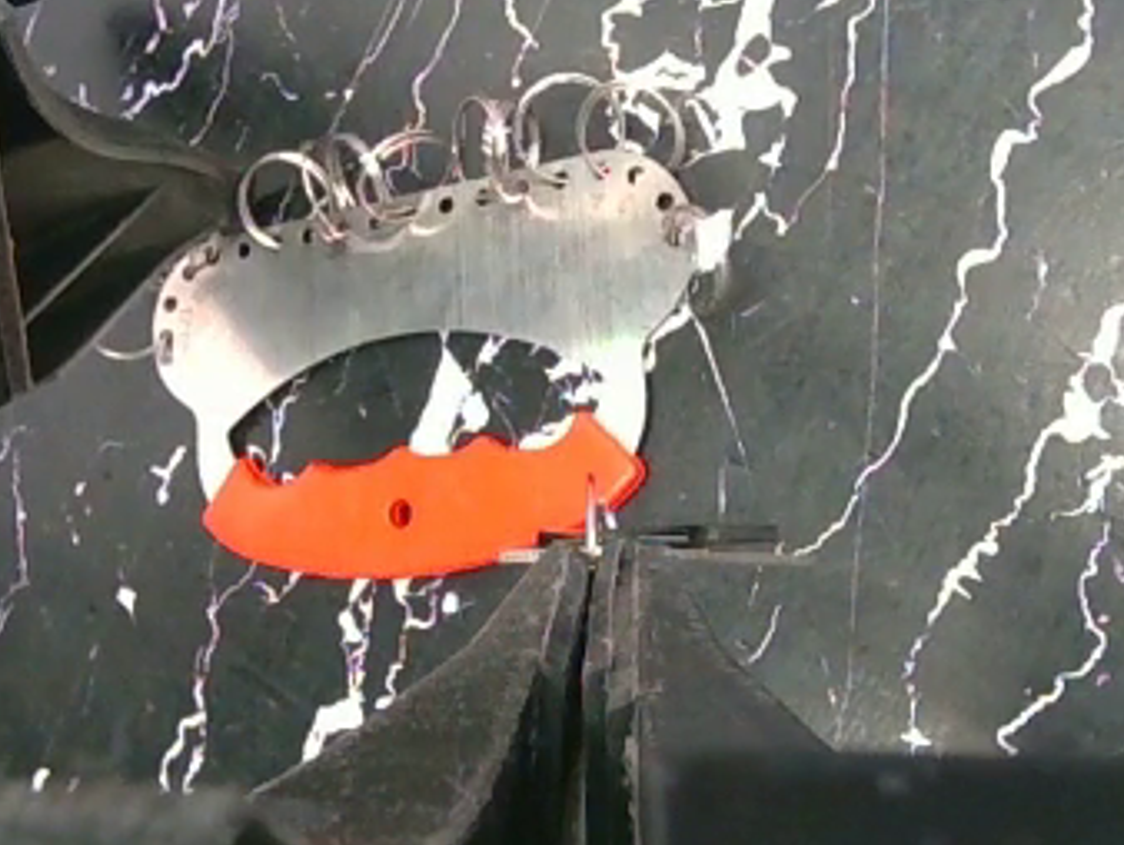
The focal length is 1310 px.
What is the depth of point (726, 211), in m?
0.276
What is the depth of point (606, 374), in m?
0.283
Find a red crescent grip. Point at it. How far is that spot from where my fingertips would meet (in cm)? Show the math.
Where the fingertips would meet: pixel (596, 566), depth: about 14.9 cm
Red crescent grip: pixel (404, 513), depth: about 30.3 cm
Ahead = object depth - fingertip depth = 30.3 - 14.9 = 15.4 cm
Right of the fingertips: about -5.3 cm
Down from the fingertips: about 0.5 cm
Total distance = sqrt(ahead^2 + right^2 + down^2) = sqrt(15.4^2 + (-5.3)^2 + 0.5^2) = 16.3 cm
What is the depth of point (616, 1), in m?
0.292
